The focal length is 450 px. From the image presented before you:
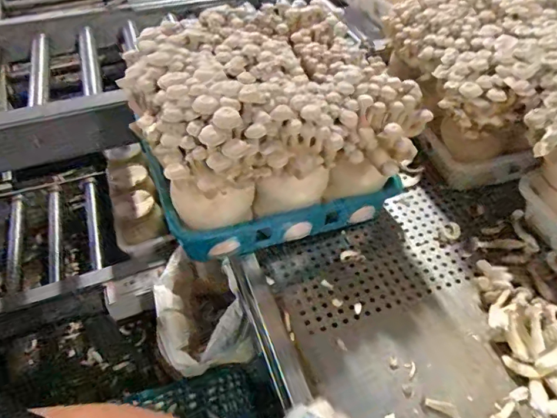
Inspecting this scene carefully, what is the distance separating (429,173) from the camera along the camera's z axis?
101.5 centimetres

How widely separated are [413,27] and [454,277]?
0.56 metres

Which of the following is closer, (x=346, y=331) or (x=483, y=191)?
(x=346, y=331)

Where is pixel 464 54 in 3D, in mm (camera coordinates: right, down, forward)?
(346, -287, 812)

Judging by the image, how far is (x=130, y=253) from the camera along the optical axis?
5.189 feet

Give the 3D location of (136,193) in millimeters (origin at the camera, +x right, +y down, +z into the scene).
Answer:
(-475, -55, 1548)

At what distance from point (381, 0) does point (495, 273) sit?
0.96 m

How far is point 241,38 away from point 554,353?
0.71 m

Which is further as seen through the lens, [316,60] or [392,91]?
[316,60]

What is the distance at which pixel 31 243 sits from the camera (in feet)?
6.84

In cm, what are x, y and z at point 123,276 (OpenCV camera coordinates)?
(-52.3, 22.5, 158.3)

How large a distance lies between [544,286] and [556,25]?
52.0 centimetres

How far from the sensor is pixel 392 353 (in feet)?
2.35

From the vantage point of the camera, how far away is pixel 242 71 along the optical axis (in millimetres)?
765

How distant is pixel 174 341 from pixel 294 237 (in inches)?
23.36

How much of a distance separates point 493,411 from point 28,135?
1.08m

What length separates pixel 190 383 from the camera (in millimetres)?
1380

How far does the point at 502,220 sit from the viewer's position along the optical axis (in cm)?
89.8

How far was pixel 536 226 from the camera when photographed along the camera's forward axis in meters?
0.87

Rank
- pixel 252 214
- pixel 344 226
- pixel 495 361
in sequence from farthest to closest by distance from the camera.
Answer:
pixel 344 226 > pixel 252 214 > pixel 495 361

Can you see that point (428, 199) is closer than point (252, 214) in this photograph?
No

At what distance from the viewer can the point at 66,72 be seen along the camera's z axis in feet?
6.86

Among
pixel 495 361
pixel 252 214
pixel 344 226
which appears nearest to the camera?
pixel 495 361
